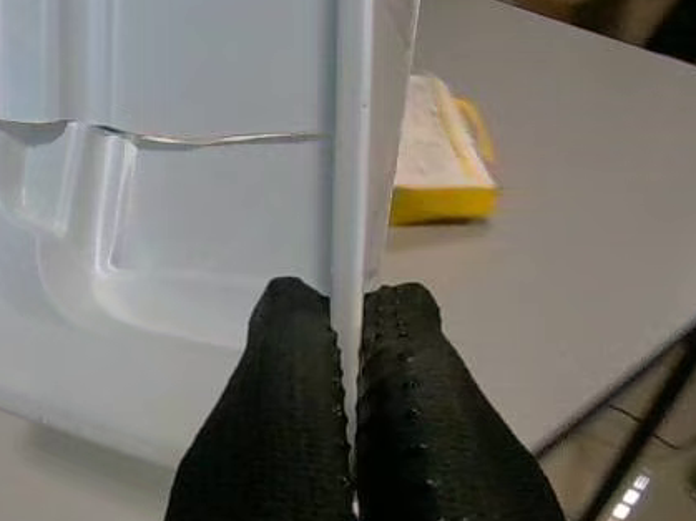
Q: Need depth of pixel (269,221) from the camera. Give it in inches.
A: 5.6 in.
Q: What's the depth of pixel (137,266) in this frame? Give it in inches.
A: 6.0 in.
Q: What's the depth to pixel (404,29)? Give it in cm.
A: 10.9 cm.
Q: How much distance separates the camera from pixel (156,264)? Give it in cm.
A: 15.1 cm.
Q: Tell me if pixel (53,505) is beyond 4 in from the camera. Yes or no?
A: Yes.
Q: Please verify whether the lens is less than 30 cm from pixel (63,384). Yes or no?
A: Yes.
